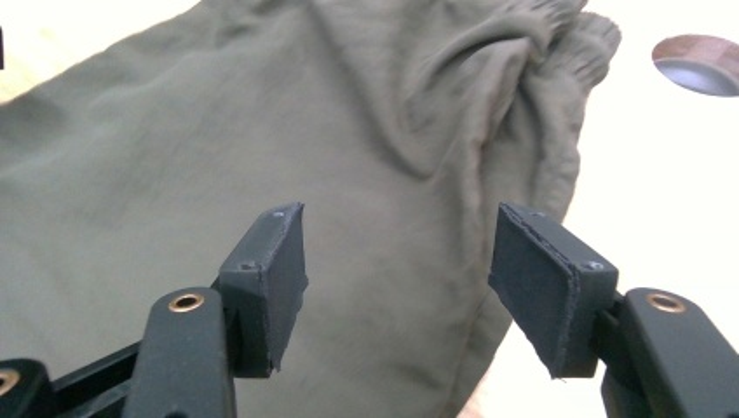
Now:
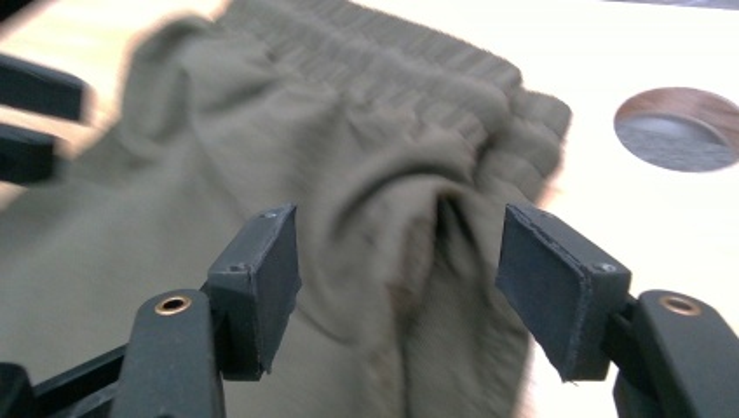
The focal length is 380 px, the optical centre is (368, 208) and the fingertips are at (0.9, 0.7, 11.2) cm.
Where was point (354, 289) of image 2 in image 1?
[436, 135]
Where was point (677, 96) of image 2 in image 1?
[707, 46]
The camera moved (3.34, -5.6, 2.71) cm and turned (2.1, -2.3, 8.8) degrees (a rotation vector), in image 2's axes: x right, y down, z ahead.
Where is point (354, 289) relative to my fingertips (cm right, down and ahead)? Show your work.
Same point in image 1: (436, 135)
Lens distortion: small
Corrected for the turn = (436, 135) rotated by (-2.1, 2.3, -8.8) degrees = (440, 138)
Disparity in y = 138 - 289 = -151 px
Pixels from centre = 138 - 208 = -70 px
Depth = (focal length * move down - pixels from centre * move ahead) / disparity = (380 * (-5.6) - (-70) * 2.71) / (-151) = (-2128 - (-189.7)) / (-151) = -1938.3 / (-151) = 12.8 cm
Right of the camera = (x - centre x) * depth / focal length = (354 - 368) * 12.8 / 380 = -0.5 cm
Down from the camera = (y - centre y) * depth / focal length = (289 - 208) * 12.8 / 380 = 2.7 cm
From the fingertips = (right, down, depth) - fingertips = (-0.5, 2.7, 12.8) - (0.9, 0.7, 11.2) = (-1.4, 2.0, 1.6) cm
Between the fingers? no
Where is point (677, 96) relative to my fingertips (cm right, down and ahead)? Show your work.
Same point in image 1: (707, 46)
Lens distortion: small
Corrected for the turn = (707, 46) rotated by (-2.1, 2.3, -8.8) degrees = (700, 5)
Disparity in y = 5 - 96 = -91 px
Pixels from centre = 5 - 208 = -203 px
Depth = (focal length * move down - pixels from centre * move ahead) / disparity = (380 * (-5.6) - (-203) * 2.71) / (-91) = (-2128 - (-550.13)) / (-91) = -1577.87 / (-91) = 17.3 cm
Right of the camera ~ 14.2 cm
Down from the camera ~ -5.2 cm
From the fingertips = (right, down, depth) - fingertips = (14.2, -5.2, 17.3) - (0.9, 0.7, 11.2) = (13.3, -5.9, 6.1) cm
Between the fingers? no
